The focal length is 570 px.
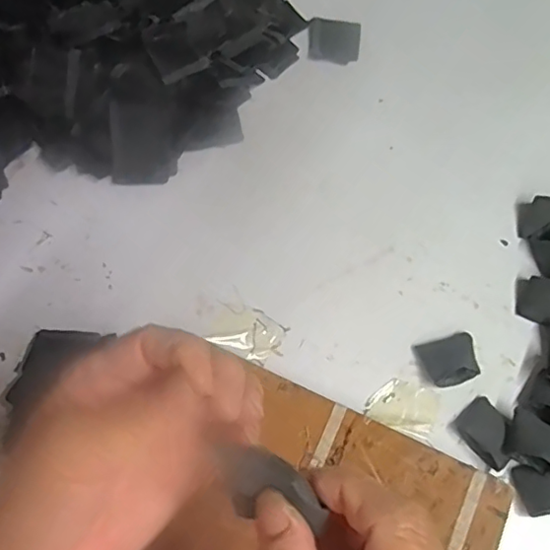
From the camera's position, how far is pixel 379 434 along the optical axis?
1.362ft

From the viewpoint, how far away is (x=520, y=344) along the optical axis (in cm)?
46.1

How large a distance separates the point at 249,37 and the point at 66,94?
0.18 m

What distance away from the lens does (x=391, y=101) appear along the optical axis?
551mm

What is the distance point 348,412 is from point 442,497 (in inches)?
3.42

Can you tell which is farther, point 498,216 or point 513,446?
point 498,216

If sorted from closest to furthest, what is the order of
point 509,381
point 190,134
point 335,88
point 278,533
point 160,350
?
point 278,533 < point 160,350 < point 509,381 < point 190,134 < point 335,88

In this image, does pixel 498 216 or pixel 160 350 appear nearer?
pixel 160 350

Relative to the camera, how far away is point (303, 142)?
521mm

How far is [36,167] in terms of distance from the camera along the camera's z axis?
19.65 inches

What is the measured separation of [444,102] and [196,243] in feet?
0.92

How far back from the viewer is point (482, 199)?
0.52 metres

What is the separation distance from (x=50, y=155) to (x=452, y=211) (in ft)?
1.17

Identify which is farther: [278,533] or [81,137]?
[81,137]

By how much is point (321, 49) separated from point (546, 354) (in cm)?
34.9

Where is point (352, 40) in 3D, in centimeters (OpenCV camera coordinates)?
(7.7, -23.2, 57.4)

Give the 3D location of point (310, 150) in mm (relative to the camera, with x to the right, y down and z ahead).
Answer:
(32, -112, 518)

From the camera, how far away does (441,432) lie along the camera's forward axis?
428 mm

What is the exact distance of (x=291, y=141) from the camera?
51.9 cm

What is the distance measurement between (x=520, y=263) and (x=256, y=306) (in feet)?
0.75

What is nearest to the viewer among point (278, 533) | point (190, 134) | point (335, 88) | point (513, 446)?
point (278, 533)

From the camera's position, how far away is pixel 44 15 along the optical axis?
475 mm

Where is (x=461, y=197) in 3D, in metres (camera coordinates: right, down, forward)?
(0.167, -0.069, 0.515)
